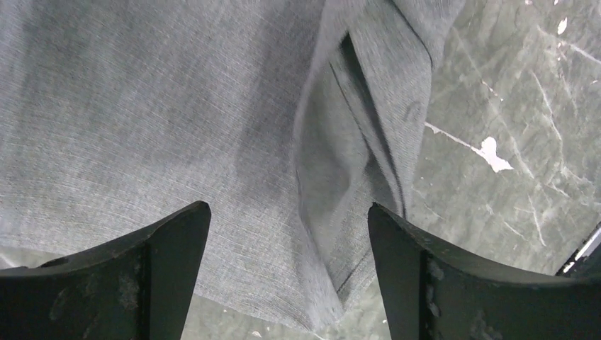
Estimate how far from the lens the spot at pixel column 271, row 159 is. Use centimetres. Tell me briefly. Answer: Estimated at 18.3 cm.
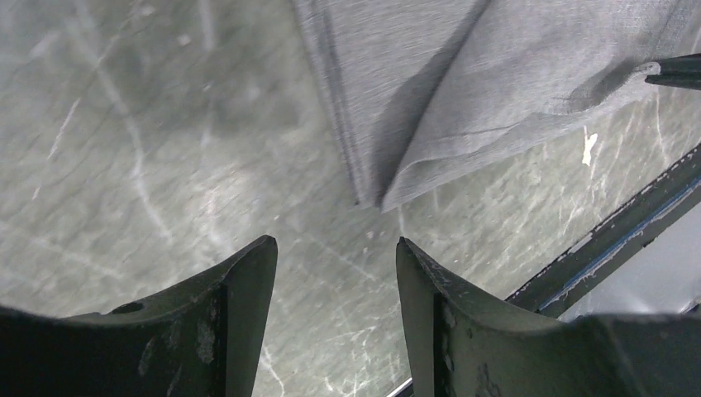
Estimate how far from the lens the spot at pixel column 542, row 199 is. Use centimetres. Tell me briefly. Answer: Estimated at 32.1 cm.
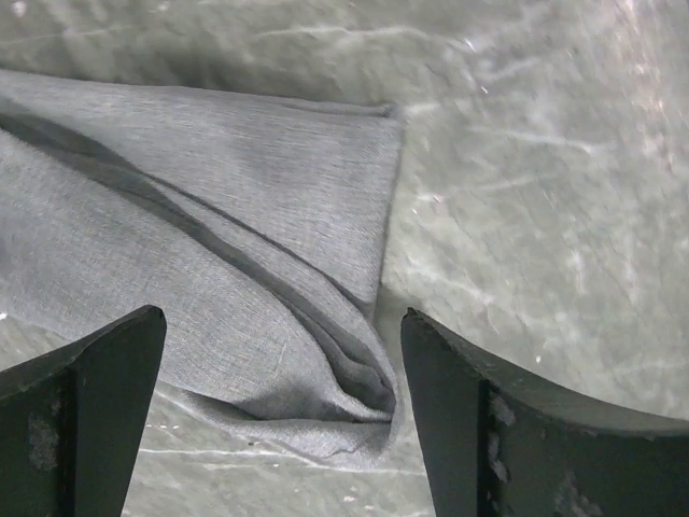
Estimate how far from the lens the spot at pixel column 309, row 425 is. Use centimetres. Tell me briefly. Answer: Estimated at 23.2 cm.
